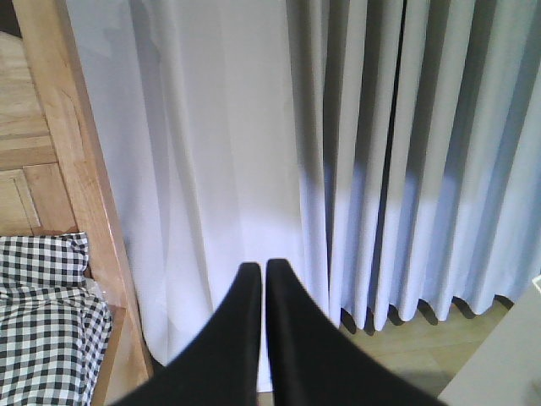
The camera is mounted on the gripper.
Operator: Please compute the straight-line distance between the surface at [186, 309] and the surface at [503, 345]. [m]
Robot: Approximately 0.704m.
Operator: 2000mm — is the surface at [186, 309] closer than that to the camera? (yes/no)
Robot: yes
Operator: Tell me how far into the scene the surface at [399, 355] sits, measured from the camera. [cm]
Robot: It's roughly 123.0cm from the lens.
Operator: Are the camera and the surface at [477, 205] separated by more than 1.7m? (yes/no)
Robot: no
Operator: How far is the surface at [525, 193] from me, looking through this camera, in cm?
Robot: About 114.2cm from the camera.
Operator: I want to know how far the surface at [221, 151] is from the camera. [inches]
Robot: About 34.3in from the camera.
